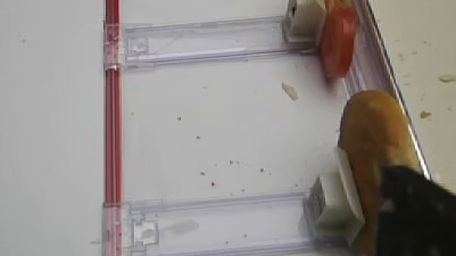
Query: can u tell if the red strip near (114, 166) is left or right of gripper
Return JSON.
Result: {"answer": "left"}
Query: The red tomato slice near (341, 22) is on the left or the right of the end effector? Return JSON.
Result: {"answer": "right"}
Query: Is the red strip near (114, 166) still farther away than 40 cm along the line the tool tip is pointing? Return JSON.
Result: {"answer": false}
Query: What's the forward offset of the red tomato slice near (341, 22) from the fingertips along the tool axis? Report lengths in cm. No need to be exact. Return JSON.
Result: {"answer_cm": 23}
